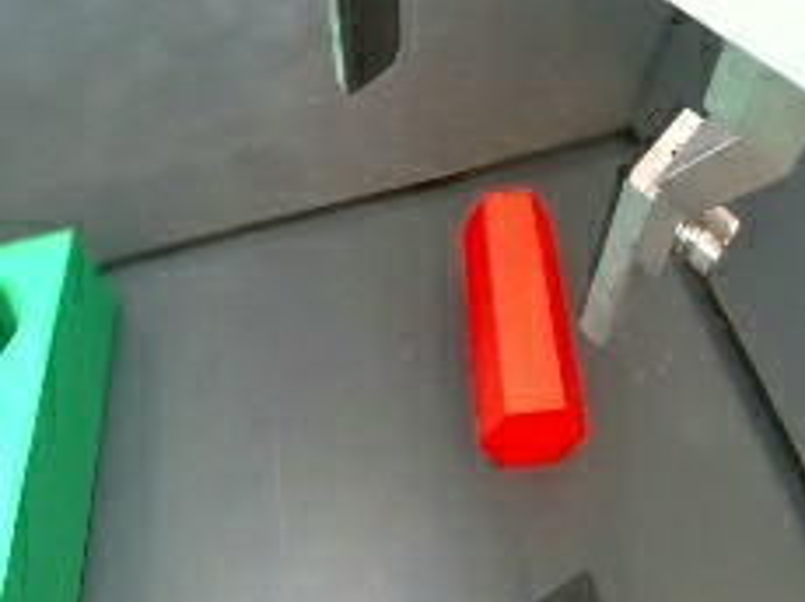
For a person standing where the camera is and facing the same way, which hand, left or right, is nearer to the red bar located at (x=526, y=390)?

Right.

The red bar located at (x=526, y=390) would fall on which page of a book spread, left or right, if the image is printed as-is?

Right.

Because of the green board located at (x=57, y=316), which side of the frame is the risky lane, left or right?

Left.

